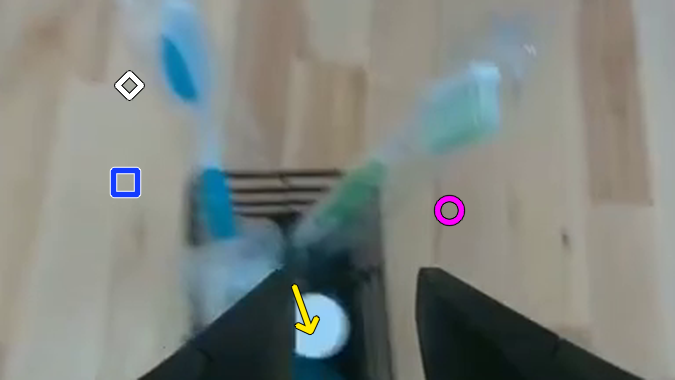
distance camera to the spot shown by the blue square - 31.1cm.
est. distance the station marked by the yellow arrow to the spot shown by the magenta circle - 15.3cm.
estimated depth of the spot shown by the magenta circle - 33.2cm.
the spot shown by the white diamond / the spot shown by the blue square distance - 5.9cm.
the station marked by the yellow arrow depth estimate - 20.3cm.
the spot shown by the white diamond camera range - 32.7cm.
